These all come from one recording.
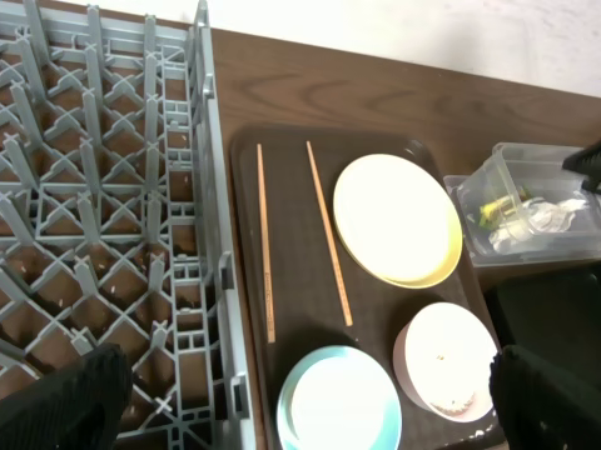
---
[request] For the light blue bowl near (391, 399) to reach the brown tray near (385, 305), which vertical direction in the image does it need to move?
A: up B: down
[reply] A
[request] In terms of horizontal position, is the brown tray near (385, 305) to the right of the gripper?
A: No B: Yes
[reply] B
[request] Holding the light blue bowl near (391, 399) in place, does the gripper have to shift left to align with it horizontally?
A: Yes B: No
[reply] B
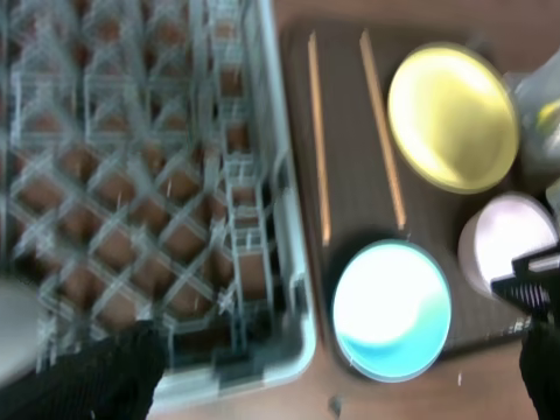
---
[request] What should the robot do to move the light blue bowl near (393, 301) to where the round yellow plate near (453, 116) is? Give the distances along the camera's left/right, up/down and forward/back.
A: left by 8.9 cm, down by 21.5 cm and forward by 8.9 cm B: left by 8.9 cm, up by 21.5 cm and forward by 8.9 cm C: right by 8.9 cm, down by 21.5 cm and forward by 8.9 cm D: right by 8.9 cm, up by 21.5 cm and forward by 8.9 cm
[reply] D
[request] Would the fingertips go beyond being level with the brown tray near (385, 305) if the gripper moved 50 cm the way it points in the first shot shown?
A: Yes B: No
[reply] A
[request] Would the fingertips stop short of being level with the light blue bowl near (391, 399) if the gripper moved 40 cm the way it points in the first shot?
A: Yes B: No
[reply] B
